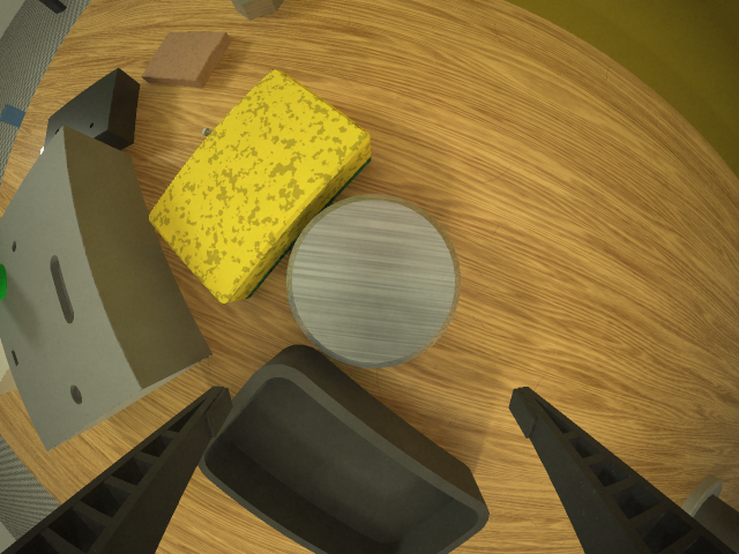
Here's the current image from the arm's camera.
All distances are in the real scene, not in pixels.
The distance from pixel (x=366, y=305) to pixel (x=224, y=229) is 3.2 inches.
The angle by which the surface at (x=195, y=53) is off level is 0 degrees.
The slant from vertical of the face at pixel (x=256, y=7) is 0 degrees.
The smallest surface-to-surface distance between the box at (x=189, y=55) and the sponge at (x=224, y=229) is 2.5 inches.
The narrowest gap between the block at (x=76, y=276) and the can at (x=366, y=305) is 2.8 inches.
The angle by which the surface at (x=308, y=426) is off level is 0 degrees.
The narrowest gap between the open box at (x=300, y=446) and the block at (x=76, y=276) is 1.3 inches.
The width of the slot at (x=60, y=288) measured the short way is 0.4 inches.
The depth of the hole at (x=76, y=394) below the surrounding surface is 0.2 inches.
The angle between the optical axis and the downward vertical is 2 degrees.
